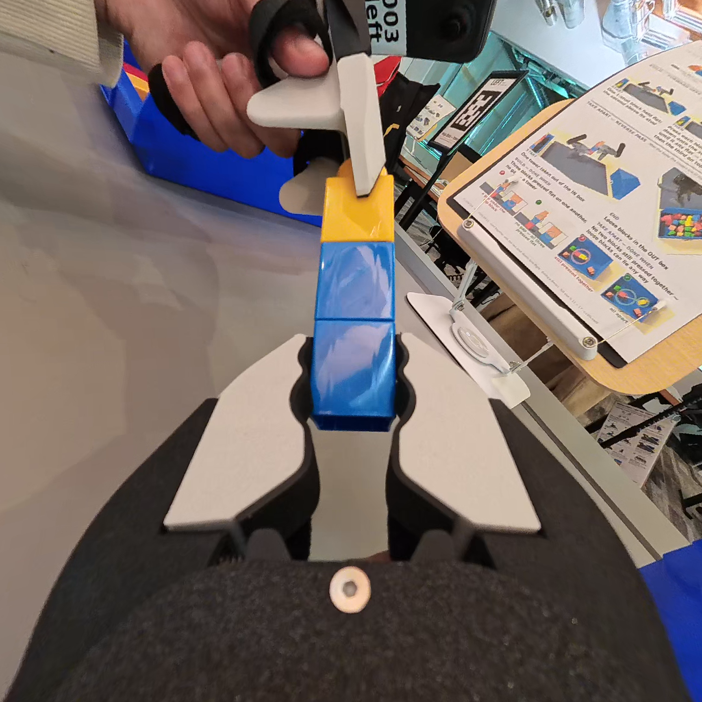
For pixel (441, 140) and pixel (45, 90), whose distance to the camera is larger? Reply in plain English.
Pixel (441, 140), it's more distant.

For pixel (323, 139) and pixel (164, 640), whose distance to the camera is larger? Reply in plain English.
Pixel (323, 139), it's more distant.

For pixel (186, 183) and pixel (322, 245), whose distance to the camera is larger? Reply in plain English.
Pixel (186, 183), it's more distant.

Depth to pixel (203, 381), please. Reply in plain English.
Close to 204 mm.

Could you tell me how far apart pixel (323, 139) and pixel (164, 640) really are? Reply in plain English.
Estimated: 234 mm.

Give an estimate of the distance between pixel (322, 245) and pixel (45, 90). Reply in plain English.
Close to 386 mm.

